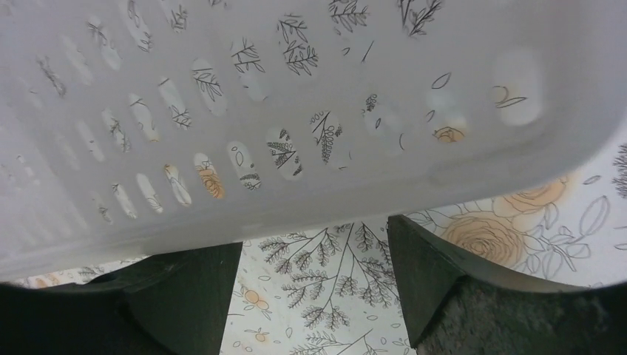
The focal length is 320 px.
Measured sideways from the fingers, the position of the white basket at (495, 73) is 0.074 m to the right.
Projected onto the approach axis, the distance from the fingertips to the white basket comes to 0.035 m.
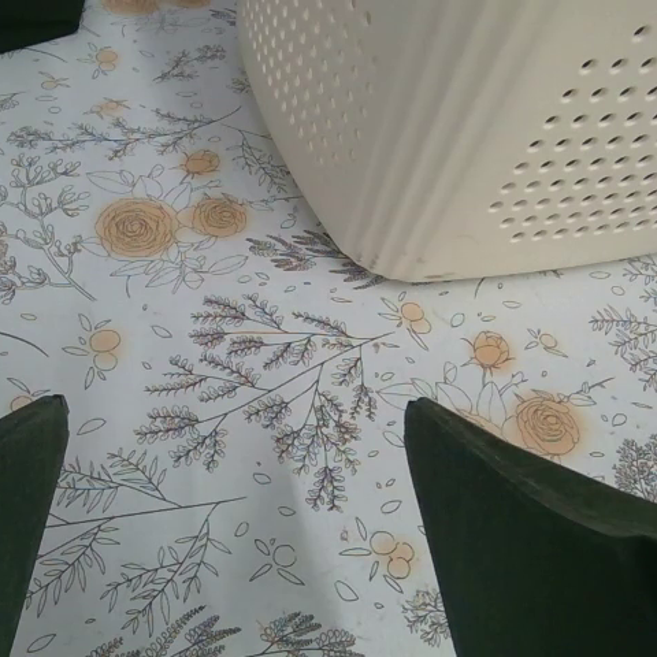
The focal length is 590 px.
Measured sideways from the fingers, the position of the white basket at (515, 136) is 0.093 m to the right.
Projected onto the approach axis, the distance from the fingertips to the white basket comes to 0.096 m.
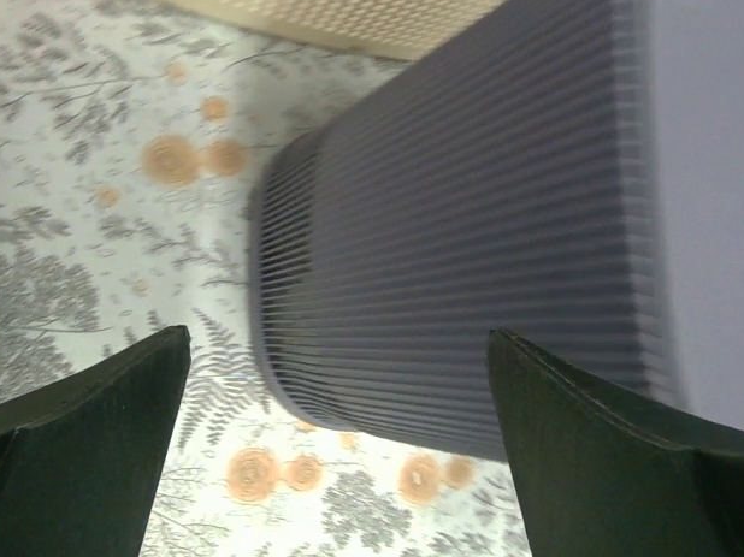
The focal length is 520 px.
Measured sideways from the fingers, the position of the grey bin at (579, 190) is 0.072 m to the right.
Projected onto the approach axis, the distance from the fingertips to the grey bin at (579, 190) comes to 0.036 m.
